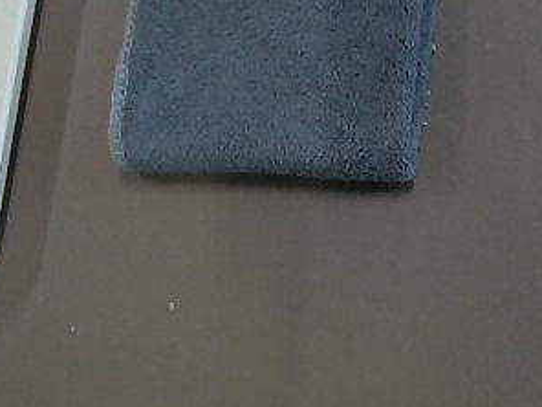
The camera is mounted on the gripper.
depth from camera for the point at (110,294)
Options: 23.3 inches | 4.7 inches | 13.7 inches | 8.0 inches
13.7 inches
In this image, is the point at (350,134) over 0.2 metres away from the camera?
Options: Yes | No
Yes
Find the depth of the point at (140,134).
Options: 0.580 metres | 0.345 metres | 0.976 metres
0.345 metres
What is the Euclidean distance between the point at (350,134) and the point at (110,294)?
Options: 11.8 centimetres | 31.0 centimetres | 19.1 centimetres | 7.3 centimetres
11.8 centimetres
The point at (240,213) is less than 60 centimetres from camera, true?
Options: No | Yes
Yes
